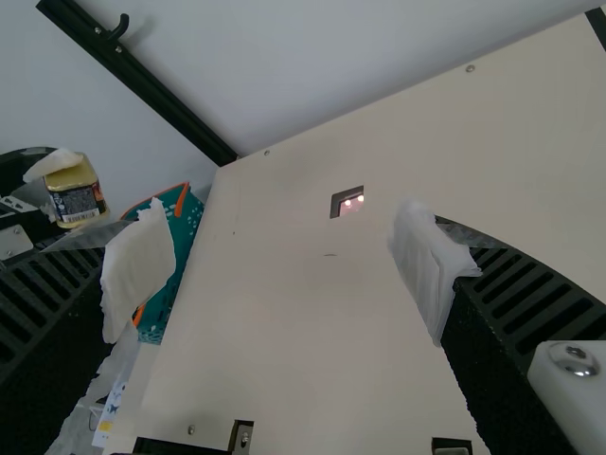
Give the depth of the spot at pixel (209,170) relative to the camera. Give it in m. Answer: 1.017 meters
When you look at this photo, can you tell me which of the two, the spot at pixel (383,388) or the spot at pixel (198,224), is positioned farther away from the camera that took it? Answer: The spot at pixel (198,224)
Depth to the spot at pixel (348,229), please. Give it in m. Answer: 0.585 meters
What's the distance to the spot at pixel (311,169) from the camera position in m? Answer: 0.713 meters
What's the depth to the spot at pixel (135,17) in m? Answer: 0.691 meters
